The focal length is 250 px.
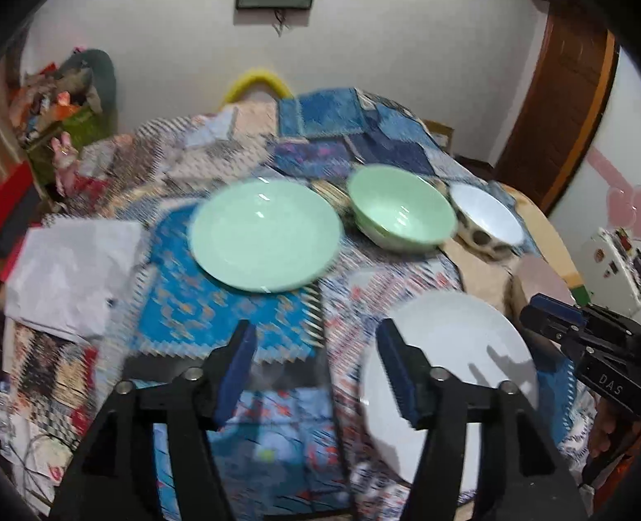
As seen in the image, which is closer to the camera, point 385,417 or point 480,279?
point 385,417

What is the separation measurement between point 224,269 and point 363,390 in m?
0.18

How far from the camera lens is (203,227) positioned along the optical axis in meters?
0.28

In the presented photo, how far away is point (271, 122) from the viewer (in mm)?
653

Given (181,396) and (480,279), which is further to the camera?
(480,279)

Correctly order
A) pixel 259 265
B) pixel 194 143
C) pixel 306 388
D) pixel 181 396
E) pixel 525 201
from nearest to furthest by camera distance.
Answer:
1. pixel 181 396
2. pixel 306 388
3. pixel 259 265
4. pixel 525 201
5. pixel 194 143

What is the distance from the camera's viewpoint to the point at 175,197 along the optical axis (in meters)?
0.44

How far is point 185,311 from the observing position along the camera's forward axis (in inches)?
8.64

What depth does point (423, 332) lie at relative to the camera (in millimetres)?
215

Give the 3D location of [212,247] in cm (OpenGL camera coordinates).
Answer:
(-12.3, 1.5, -27.0)

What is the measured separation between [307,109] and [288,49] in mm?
822

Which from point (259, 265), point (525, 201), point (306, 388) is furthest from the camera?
point (525, 201)

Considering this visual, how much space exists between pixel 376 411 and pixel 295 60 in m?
1.58

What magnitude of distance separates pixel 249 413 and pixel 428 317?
0.598 ft

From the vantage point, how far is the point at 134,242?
41.1 cm

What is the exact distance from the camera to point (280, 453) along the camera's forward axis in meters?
0.15

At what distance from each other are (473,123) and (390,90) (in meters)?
0.87

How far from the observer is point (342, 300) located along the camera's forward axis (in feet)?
0.83

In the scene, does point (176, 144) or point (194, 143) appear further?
point (176, 144)

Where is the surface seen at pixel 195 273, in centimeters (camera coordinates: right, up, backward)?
(-13.6, -1.4, -25.1)

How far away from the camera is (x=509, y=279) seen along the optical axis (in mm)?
275

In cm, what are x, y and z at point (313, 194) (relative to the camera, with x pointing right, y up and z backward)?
(-1.0, 9.2, -34.3)

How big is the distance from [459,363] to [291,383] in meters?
0.16
